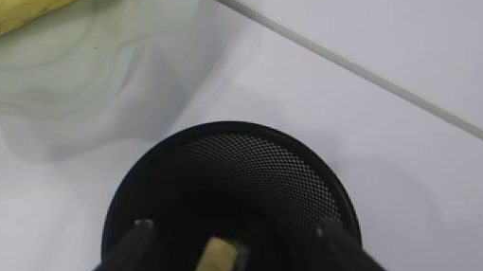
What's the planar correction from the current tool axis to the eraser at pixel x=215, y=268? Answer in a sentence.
You'd move 0.7 cm to the left and 7.2 cm down.
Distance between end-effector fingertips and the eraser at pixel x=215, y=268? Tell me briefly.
approx 10.1 cm
